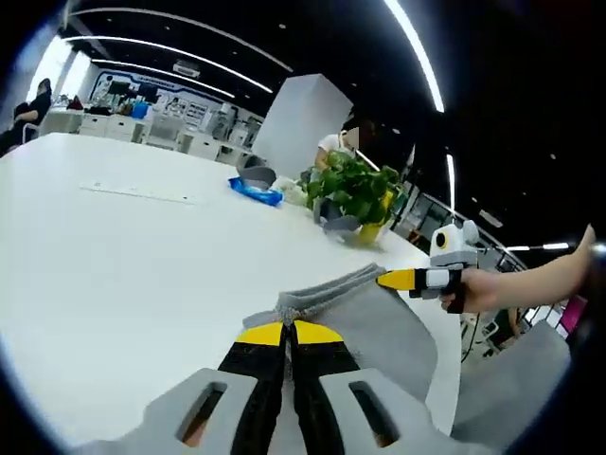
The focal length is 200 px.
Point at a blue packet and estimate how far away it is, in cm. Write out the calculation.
Pixel: (268, 196)
Endpoints: (228, 181), (279, 200)
Apparent size = sqrt((279 - 228)**2 + (200 - 181)**2) = 54 px
Real size ~ 17.4 cm
Distance from the camera = focal length * real size / apparent size = 200 * 17.4 / 54 = 64.4 cm
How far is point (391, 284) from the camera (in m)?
0.216
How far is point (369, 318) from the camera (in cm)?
16.9
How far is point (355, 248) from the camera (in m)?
0.590
